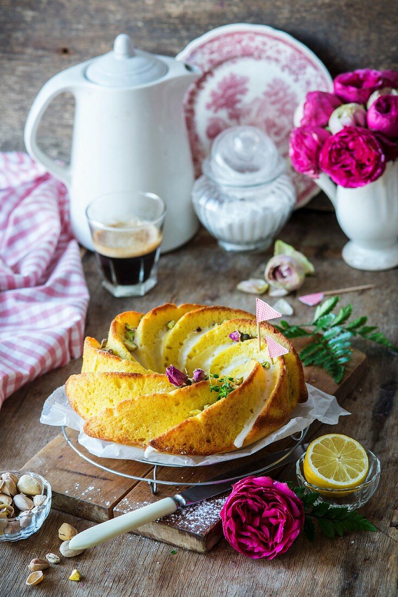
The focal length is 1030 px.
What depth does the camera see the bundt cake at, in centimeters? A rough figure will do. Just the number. 87
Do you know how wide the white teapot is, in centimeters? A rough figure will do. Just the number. 18
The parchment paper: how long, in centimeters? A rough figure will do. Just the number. 27
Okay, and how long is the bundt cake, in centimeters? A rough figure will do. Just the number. 20
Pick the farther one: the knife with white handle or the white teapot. white teapot
